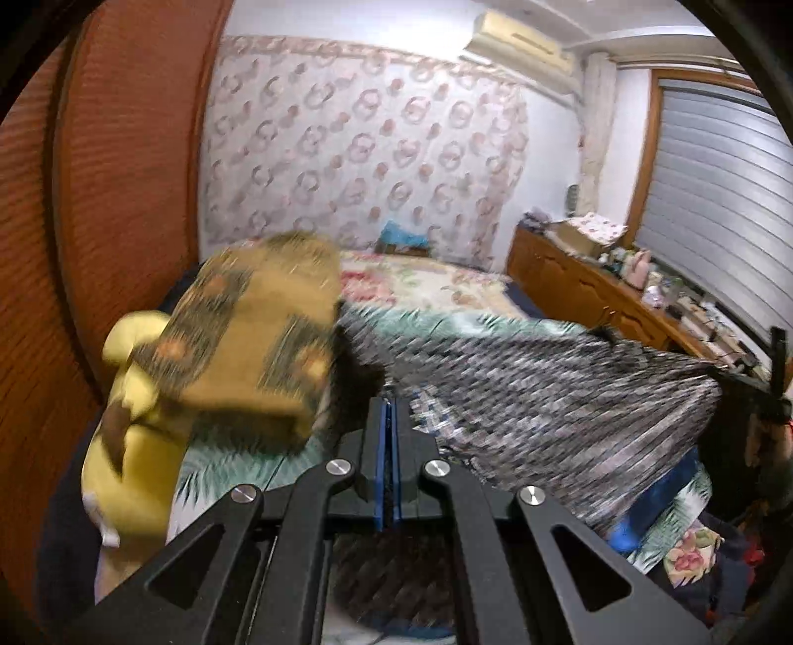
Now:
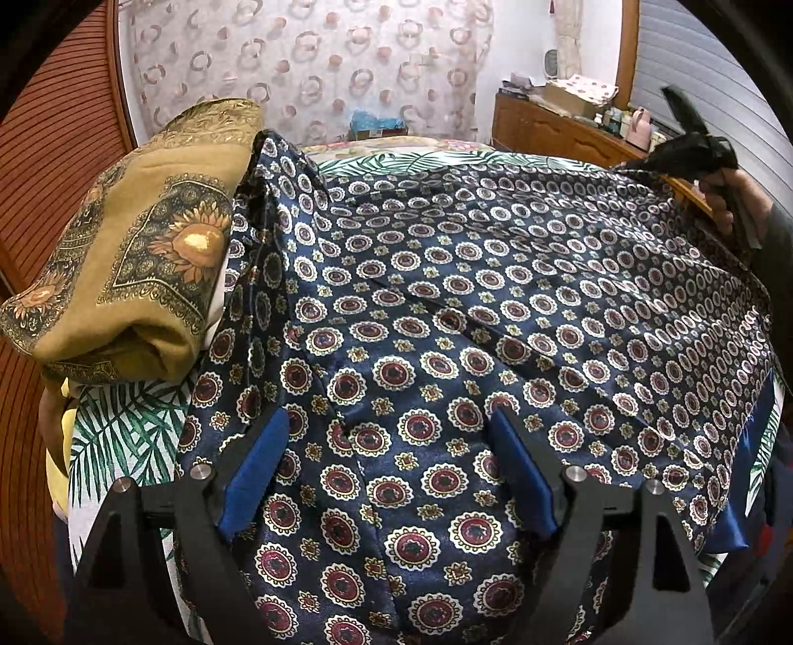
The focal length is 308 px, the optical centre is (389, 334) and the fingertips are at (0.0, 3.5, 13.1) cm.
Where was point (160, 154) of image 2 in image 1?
[277, 281]
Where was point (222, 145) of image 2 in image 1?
[320, 291]
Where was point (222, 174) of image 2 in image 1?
[323, 317]
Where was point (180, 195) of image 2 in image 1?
[303, 330]
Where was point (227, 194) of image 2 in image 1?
[328, 337]
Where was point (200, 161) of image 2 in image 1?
[309, 302]
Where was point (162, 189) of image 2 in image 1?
[288, 319]
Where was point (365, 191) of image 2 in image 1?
[401, 347]
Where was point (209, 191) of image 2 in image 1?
[319, 332]
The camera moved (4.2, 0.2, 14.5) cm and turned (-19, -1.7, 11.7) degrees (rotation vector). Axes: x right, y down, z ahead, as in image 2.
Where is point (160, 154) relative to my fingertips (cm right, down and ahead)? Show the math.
Match in image 1: (277, 281)
Lens distortion: too large to triangulate
Estimated depth: about 16.1 cm
Right of the camera: about -18.3 cm
Down from the camera: about -14.4 cm
Offset = (right, down, depth) - fingertips = (-18.3, -14.4, 16.1) - (0.0, 3.5, 13.1) = (-18.3, -17.9, 3.0) cm
Between the fingers? no
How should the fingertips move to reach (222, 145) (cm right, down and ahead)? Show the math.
Match in image 1: (320, 291)
Lens distortion: too large to triangulate
Estimated depth: about 18.5 cm
Right of the camera: about -13.4 cm
Down from the camera: about -15.1 cm
Offset = (right, down, depth) - fingertips = (-13.4, -15.1, 18.5) - (0.0, 3.5, 13.1) = (-13.4, -18.6, 5.4) cm
Between the fingers? no
